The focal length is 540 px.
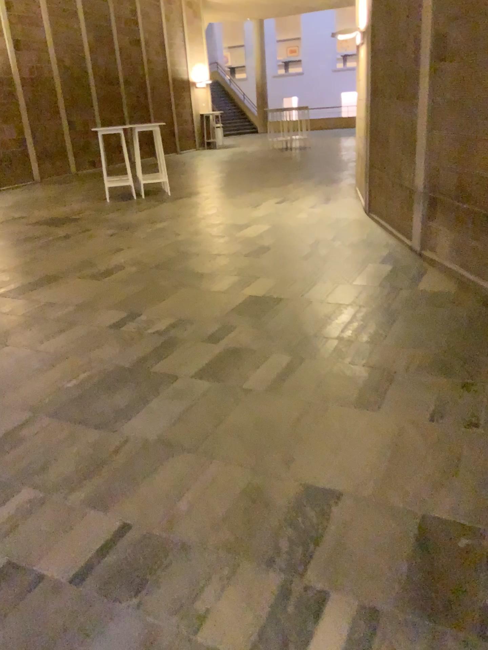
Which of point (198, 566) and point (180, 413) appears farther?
point (180, 413)

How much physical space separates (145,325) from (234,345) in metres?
0.77

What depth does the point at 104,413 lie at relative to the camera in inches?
108

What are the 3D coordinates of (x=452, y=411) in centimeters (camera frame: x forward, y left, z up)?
(255, -99, -44)

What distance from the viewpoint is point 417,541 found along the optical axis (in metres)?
1.82

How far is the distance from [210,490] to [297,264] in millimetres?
3051

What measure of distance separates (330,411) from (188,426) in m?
0.70

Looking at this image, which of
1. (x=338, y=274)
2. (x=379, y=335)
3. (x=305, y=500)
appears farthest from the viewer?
(x=338, y=274)

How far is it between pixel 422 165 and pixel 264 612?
13.3 ft

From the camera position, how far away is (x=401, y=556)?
1765mm

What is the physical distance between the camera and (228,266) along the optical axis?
495 cm

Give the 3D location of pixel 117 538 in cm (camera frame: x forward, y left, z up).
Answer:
(192, 45, -79)

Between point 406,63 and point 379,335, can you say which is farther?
point 406,63

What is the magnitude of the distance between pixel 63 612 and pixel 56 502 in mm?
535

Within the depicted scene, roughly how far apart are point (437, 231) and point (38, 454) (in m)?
3.55

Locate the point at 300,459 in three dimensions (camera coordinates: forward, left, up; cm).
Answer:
(229, -24, -60)

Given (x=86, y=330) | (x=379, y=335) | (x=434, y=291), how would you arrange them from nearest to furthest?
(x=379, y=335) < (x=86, y=330) < (x=434, y=291)

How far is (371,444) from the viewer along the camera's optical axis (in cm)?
236

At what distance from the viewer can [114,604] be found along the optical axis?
166 cm

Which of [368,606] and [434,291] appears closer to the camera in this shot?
[368,606]

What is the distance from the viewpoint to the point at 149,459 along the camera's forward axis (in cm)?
235

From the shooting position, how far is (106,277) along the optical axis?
4.93m

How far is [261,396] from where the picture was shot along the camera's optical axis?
9.23ft
